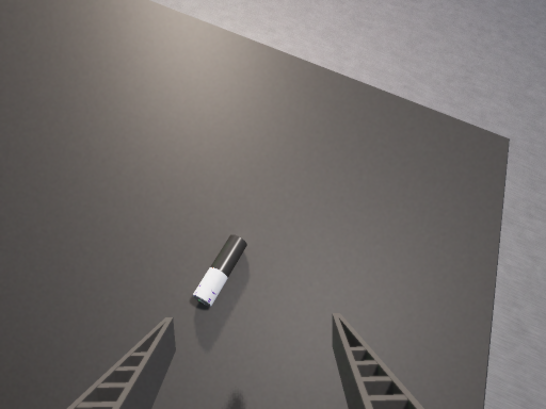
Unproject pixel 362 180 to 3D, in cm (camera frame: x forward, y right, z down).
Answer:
(31.1, 7.7, -2.1)

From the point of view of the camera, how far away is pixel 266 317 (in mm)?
244

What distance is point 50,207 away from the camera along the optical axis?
26.5 centimetres

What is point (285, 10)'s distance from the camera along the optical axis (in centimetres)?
188.4

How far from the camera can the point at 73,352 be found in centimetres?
22.0

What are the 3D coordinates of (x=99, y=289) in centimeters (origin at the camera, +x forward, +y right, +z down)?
(24.1, -11.5, 5.6)

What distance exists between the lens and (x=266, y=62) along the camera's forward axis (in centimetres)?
37.1

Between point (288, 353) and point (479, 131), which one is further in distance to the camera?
point (479, 131)

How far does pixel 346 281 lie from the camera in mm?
264

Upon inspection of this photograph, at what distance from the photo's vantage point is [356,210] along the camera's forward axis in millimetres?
295

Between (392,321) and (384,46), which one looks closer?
(392,321)

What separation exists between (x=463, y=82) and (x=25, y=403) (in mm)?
2019

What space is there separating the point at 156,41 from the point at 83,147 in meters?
0.145

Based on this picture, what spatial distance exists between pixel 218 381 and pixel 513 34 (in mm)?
2509

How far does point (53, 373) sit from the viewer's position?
21.4 centimetres

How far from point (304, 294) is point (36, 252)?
0.186 metres

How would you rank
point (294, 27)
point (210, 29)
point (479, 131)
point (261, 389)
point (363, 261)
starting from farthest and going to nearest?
1. point (294, 27)
2. point (210, 29)
3. point (479, 131)
4. point (363, 261)
5. point (261, 389)
